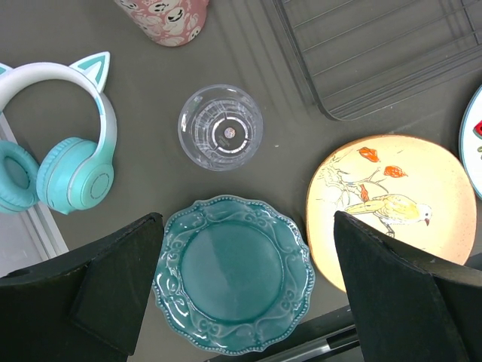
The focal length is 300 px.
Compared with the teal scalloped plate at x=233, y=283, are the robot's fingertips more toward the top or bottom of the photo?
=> Top.
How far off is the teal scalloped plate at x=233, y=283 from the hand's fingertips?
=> 0.257m.
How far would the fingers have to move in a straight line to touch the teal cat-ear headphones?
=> 0.253m.
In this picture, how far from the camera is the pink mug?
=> 0.307m.
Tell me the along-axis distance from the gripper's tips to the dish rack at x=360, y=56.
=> 0.267m.
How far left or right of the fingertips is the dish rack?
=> 0.138m right.
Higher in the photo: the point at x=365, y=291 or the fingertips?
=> The fingertips.
